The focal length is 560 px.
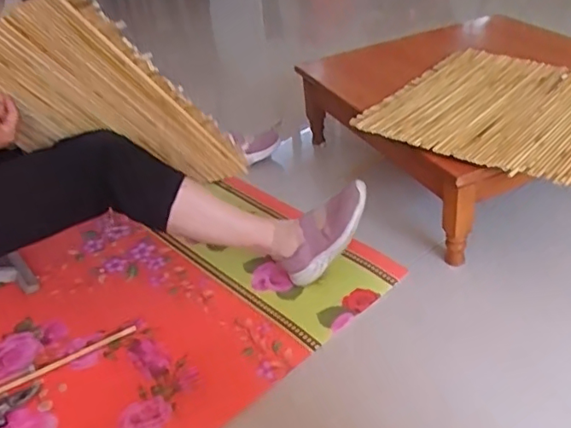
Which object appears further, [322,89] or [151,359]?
[322,89]

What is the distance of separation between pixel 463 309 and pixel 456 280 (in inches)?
2.60

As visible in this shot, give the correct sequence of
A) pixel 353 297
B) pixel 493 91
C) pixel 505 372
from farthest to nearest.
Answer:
1. pixel 493 91
2. pixel 353 297
3. pixel 505 372

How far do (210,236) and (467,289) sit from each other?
0.504 metres

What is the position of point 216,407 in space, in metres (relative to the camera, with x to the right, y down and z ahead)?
(-0.111, 0.312, 0.914)

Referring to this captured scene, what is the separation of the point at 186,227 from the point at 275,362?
0.301 m

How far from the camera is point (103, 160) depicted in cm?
98.7

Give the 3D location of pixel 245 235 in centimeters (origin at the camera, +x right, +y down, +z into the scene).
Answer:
(-7.6, 4.2, 108.8)

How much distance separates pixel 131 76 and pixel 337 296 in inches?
21.31

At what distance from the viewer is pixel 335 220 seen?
1.020m

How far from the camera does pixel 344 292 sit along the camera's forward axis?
1088mm

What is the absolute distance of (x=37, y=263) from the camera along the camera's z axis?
1349mm

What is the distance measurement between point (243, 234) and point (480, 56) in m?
0.761

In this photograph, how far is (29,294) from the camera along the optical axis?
1225 mm

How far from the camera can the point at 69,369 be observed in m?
1.021

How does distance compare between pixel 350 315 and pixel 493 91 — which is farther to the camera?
pixel 493 91

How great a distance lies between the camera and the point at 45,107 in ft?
3.428

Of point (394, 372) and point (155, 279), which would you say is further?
point (155, 279)

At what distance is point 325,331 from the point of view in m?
1.023

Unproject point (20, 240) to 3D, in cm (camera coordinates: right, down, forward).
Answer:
(-47.6, 4.9, 104.4)

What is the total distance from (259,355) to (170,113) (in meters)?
0.440

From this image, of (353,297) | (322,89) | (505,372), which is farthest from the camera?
(322,89)

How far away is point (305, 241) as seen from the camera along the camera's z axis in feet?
3.519
